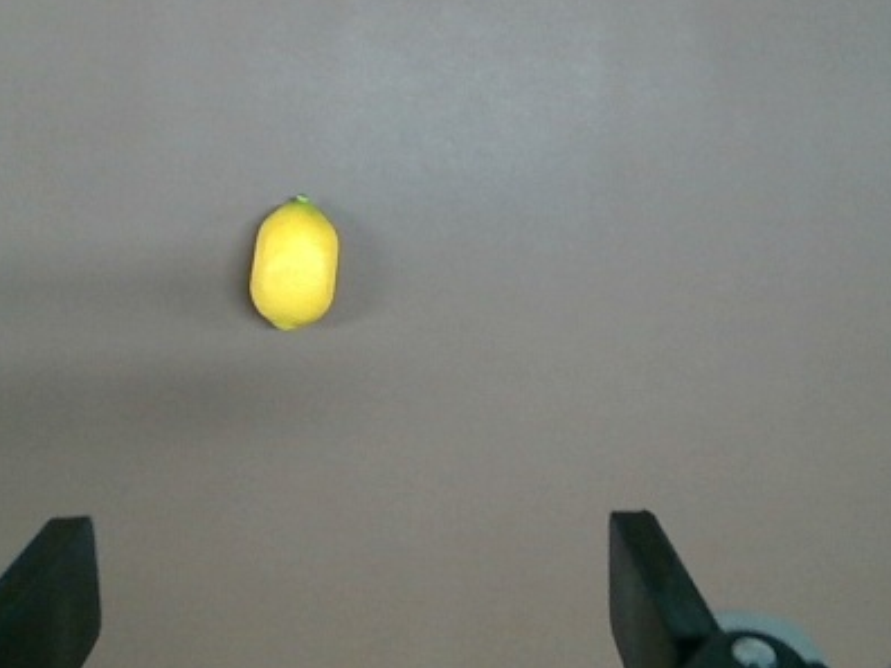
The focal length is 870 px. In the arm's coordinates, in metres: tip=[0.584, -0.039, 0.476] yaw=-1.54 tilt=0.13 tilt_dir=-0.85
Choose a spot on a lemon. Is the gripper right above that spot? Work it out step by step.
Lemon: at (295, 259)
Where the gripper would land: (328, 275)
Error right in the picture ~ -0.022 m
Error up in the picture ~ 0.012 m
Picture right, in the arm's axes = (cos(yaw), sin(yaw)) = (cos(-1.54), sin(-1.54)) = (0.031, -1.000)
Picture up, in the arm's axes = (-sin(yaw), cos(yaw)) = (1.000, 0.031)
Move = error right * picture right + error up * picture up = -0.022 * (0.031, -1.000) + 0.012 * (1.000, 0.031) = (0.011, 0.022) m
New position = tip + move = (0.584, -0.039) + (0.011, 0.022) = (0.595, -0.017) m
Distance to move = sqrt(0.011**2 + 0.022**2) = 0.025 m
Lined up (within 0.02 m)? 0.025 >= 0.02, so no
